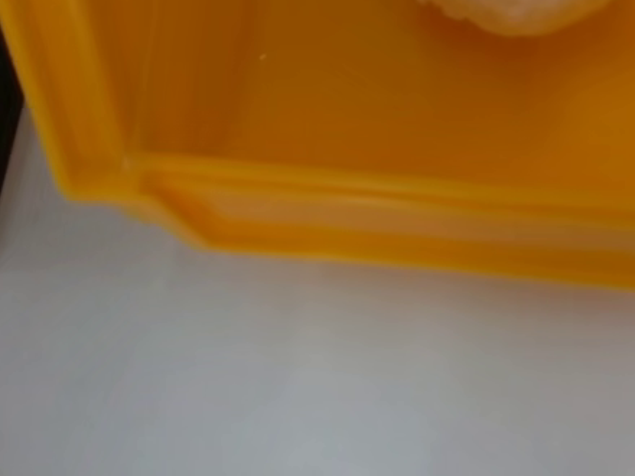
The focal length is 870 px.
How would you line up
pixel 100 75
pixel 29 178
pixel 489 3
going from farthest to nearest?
pixel 29 178 → pixel 489 3 → pixel 100 75

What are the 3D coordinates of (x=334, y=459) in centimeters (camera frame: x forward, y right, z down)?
(19.6, 0.4, 5.0)

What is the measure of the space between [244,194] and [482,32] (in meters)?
0.09

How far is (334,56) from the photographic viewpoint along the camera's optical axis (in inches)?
8.62

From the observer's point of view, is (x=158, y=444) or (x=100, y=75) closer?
(x=100, y=75)

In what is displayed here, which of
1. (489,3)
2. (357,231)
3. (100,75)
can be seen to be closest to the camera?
(100,75)

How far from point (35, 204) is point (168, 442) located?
0.07 meters

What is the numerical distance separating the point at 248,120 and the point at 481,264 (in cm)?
7.4

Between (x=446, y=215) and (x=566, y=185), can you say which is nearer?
(x=446, y=215)

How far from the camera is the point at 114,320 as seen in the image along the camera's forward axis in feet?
0.69

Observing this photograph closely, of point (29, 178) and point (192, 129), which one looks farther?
point (29, 178)

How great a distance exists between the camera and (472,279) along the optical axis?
20.4cm

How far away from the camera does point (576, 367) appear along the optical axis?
0.20 metres

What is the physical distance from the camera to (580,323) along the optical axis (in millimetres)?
199

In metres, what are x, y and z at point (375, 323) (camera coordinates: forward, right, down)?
(0.203, 0.014, 0.020)

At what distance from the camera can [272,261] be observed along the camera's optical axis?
0.689 ft

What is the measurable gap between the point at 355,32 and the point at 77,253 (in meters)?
0.09

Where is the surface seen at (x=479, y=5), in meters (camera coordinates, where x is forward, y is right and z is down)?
(0.194, 0.036, -0.051)

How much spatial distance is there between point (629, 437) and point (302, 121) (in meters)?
0.11

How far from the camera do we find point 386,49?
8.58 inches

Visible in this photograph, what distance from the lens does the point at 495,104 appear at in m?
0.21

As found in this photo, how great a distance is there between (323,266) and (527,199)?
0.236 ft

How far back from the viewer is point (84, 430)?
0.667 feet
